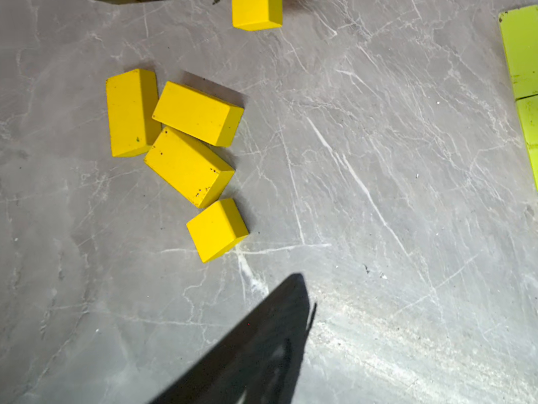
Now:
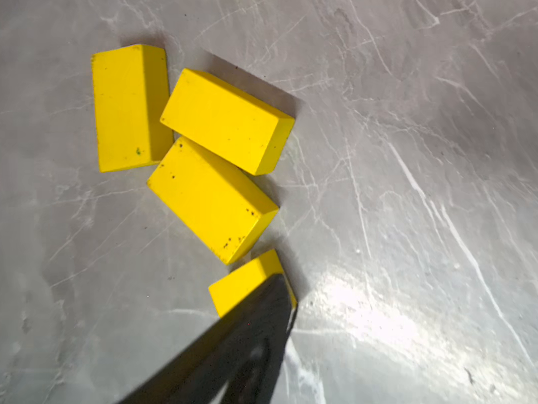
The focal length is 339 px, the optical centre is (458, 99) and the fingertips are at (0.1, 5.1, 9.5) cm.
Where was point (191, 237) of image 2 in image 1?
[175, 196]
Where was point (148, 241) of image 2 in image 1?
[146, 204]
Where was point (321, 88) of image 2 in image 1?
[260, 86]
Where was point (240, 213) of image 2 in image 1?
[206, 172]
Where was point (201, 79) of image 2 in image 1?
[179, 87]
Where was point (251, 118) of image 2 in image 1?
[212, 108]
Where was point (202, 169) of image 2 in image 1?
[180, 145]
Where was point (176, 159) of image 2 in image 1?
[163, 141]
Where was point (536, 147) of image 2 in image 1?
[403, 108]
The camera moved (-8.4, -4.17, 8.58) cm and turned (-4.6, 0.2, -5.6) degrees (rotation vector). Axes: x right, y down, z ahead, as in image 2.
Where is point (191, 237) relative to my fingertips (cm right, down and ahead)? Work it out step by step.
Same point in image 1: (175, 196)
Lens distortion: small
Without the rotation = (175, 196) rotated by (4.6, -0.2, 5.6) degrees = (171, 140)
Disparity in y = 140 - 237 = -97 px
Pixels from centre = 140 - 99 = 41 px
Depth = (focal length * move down - pixels from centre * move ahead) / disparity = (339 * (-4.17) - 41 * 8.58) / (-97) = (-1413.63 - 351.78) / (-97) = -1765.41 / (-97) = 18.2 cm
Right of the camera: about -14.4 cm
Down from the camera: about 6.9 cm
From the fingertips = (right, down, depth) - fingertips = (-14.4, 6.9, 18.2) - (0.1, 5.1, 9.5) = (-14.5, 1.8, 8.7) cm
Between the fingers? no
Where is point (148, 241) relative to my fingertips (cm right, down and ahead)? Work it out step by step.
Same point in image 1: (146, 204)
Lens distortion: small
Without the rotation = (146, 204) rotated by (4.6, -0.2, 5.6) degrees = (142, 145)
Disparity in y = 145 - 241 = -96 px
Pixels from centre = 145 - 99 = 46 px
Depth = (focal length * move down - pixels from centre * move ahead) / disparity = (339 * (-4.17) - 46 * 8.58) / (-96) = (-1413.63 - 394.68) / (-96) = -1808.31 / (-96) = 18.8 cm
Right of the camera: about -17.2 cm
Down from the camera: about 7.4 cm
From the fingertips = (right, down, depth) - fingertips = (-17.2, 7.4, 18.8) - (0.1, 5.1, 9.5) = (-17.3, 2.3, 9.3) cm
Between the fingers? no
